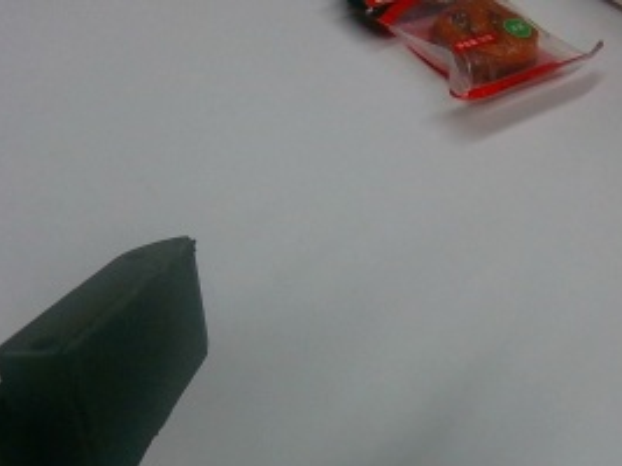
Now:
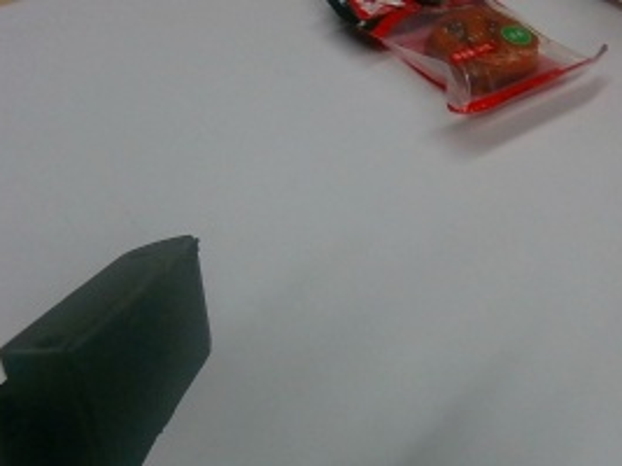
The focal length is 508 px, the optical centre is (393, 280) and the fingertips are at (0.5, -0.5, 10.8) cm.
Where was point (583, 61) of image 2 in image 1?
[579, 56]
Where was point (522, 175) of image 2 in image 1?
[519, 162]
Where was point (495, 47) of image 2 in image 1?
[496, 38]
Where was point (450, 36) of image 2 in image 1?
[454, 26]
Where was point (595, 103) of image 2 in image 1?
[591, 96]
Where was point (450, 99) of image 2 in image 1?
[452, 85]
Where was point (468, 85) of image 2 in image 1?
[470, 73]
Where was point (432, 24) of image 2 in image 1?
[437, 14]
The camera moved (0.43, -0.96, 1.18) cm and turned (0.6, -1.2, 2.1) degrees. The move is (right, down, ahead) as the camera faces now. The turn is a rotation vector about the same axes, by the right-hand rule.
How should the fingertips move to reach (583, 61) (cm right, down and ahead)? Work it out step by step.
Match in image 1: (579, 56)
Lens distortion: small
With the camera's turn undone = (579, 56) rotated by (-0.6, 1.2, -2.1) degrees = (582, 54)
Disparity in y = 54 - 61 = -7 px, too small to triangulate
Depth ≈ 28.5 cm
Right of the camera = (x - centre x) · depth / focal length = (583 - 393) · 28.5 / 508 = 10.7 cm
Down from the camera = (y - centre y) · depth / focal length = (61 - 280) · 28.5 / 508 = -12.3 cm
Offset = (right, down, depth) - fingertips = (10.7, -12.3, 28.5) - (0.5, -0.5, 10.8) = (10.2, -11.8, 17.7) cm
Would closing now pinch that exact spot? no
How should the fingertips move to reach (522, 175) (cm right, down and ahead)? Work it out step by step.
Match in image 1: (519, 162)
Lens distortion: small, but the parallax is too slight for a reliable depth
Depth ≈ 24.5 cm
Right of the camera = (x - centre x) · depth / focal length = (522 - 393) · 24.5 / 508 = 6.2 cm
Down from the camera = (y - centre y) · depth / focal length = (175 - 280) · 24.5 / 508 = -5.1 cm
Offset = (right, down, depth) - fingertips = (6.2, -5.1, 24.5) - (0.5, -0.5, 10.8) = (5.7, -4.6, 13.7) cm
Would closing now pinch that exact spot? no
